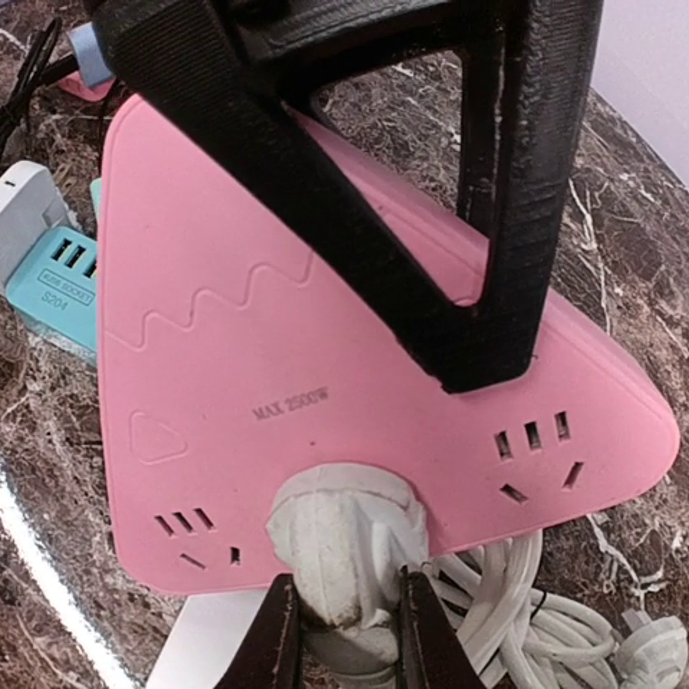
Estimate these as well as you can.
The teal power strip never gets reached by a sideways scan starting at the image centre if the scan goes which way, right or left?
right

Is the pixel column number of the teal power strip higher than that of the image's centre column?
no

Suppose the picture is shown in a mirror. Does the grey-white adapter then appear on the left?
no

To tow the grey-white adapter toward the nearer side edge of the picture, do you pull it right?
no

